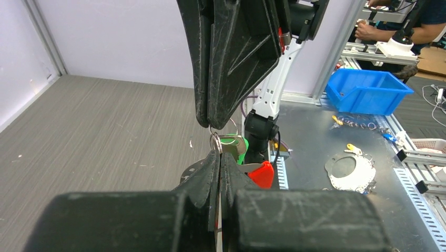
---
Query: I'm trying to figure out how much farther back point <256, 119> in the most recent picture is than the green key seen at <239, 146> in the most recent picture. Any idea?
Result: 16.6 in.
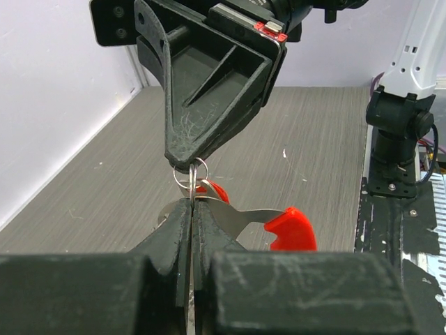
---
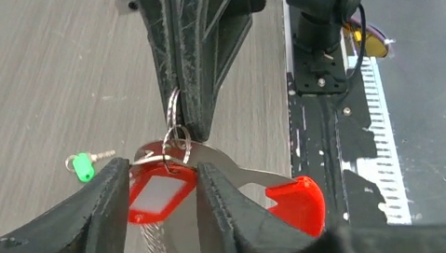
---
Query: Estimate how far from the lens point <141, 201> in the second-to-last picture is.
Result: 24.7 in.
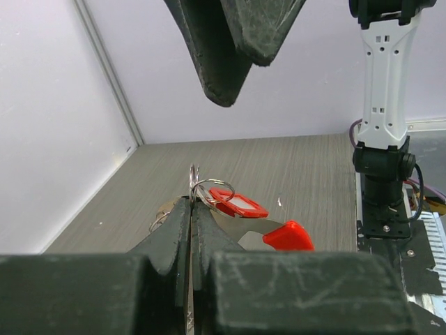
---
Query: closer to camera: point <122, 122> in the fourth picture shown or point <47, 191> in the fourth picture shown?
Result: Point <47, 191> in the fourth picture shown.
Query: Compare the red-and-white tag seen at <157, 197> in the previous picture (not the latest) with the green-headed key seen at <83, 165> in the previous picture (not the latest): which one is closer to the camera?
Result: The red-and-white tag.
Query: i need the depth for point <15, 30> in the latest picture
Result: 27.3 in.
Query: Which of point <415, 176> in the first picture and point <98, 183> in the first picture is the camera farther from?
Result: Point <415, 176> in the first picture.
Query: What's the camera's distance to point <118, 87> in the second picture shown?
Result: 38.3 in.
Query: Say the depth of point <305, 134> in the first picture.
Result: 29.8 in.
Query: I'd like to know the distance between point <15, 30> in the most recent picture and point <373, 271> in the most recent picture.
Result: 36.0 in.
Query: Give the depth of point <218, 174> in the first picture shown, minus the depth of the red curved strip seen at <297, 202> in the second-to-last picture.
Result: -2.9 in.
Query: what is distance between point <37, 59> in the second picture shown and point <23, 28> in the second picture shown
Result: 2.9 in.
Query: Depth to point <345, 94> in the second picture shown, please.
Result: 31.2 in.
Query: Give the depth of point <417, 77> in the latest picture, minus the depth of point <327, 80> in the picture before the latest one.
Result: 6.2 in.
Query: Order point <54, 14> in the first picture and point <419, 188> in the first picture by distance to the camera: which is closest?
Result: Point <419, 188> in the first picture.
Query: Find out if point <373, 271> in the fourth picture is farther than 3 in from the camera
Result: Nope.
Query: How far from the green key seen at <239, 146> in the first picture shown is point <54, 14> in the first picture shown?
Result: 36.2 in.
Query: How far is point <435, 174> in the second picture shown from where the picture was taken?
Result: 21.8 in.
